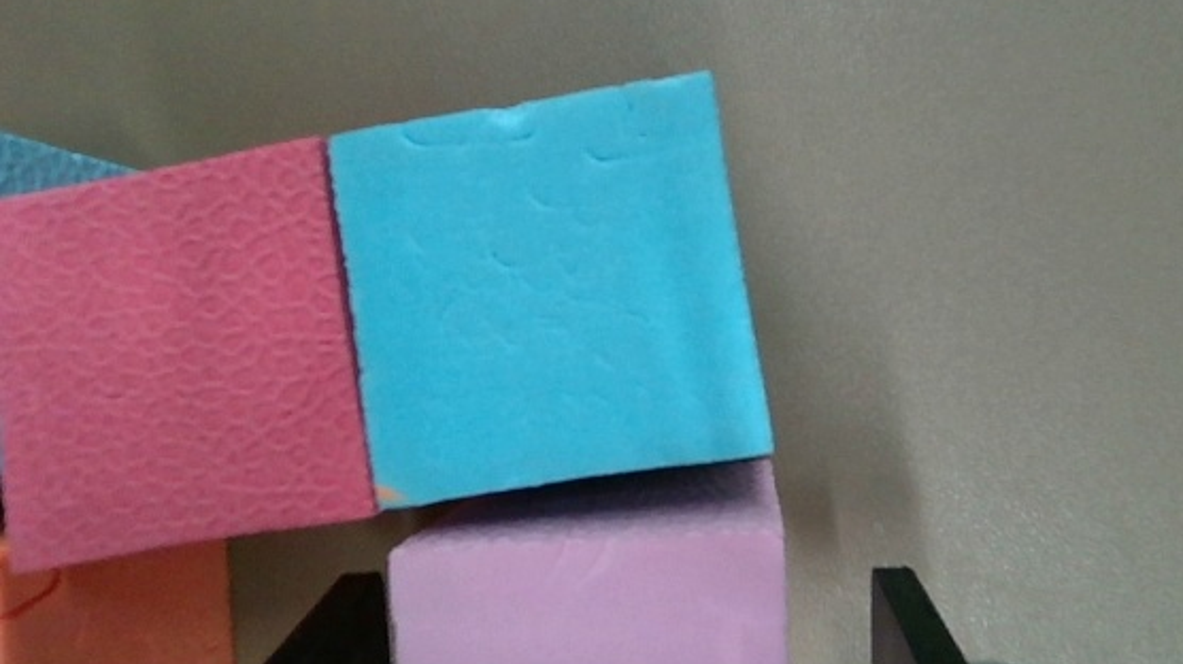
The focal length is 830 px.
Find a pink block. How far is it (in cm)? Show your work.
Location: (181, 401)
Endpoints: (144, 175), (194, 540)
Size in pixels = sqrt((194 - 144)**2 + (540 - 175)**2) = 368 px
Physical size ~ 5.8 cm
Depth = focal length * physical size / size in pixels = 830 * 5.8 / 368 = 13.1 cm
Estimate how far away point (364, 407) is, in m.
0.125
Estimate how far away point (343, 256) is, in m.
0.129
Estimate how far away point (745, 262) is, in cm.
18.1
